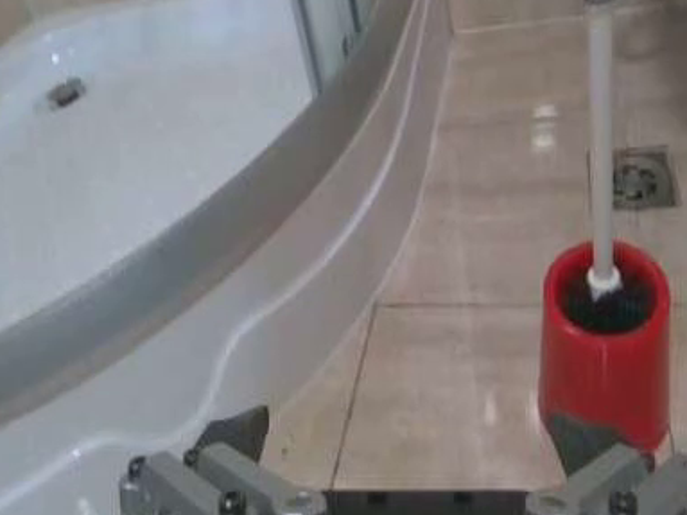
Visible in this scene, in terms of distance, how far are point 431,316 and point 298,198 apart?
5.86 inches

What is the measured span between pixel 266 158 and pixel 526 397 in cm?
27.2

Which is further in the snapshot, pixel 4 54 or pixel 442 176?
pixel 4 54

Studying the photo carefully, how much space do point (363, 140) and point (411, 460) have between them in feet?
1.009

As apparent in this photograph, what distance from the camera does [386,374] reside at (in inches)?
19.65

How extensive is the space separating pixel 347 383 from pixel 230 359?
0.326ft

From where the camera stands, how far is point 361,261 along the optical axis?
1.969 ft

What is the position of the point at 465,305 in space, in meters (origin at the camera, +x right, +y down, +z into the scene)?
(0.112, 0.033, 0.529)

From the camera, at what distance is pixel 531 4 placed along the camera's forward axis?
999 millimetres

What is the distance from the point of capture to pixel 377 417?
0.471 meters

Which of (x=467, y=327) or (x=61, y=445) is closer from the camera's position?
(x=61, y=445)

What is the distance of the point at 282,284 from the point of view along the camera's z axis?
1.754 feet

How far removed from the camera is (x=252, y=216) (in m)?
0.512

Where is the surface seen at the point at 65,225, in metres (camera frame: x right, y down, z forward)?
(-0.382, -0.034, 0.827)

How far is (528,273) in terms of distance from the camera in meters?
0.542

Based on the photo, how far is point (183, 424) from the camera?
483mm

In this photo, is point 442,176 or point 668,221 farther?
point 442,176

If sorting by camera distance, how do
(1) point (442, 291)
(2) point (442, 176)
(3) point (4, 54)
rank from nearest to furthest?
(1) point (442, 291) → (2) point (442, 176) → (3) point (4, 54)

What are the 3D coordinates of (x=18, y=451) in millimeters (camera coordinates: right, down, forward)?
(-229, 103, 429)

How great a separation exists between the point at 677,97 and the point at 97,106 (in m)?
0.932

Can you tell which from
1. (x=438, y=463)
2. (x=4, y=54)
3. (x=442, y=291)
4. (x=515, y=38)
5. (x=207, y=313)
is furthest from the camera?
(x=4, y=54)

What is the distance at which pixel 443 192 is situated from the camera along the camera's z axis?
657 mm

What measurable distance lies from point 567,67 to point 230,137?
0.513 m
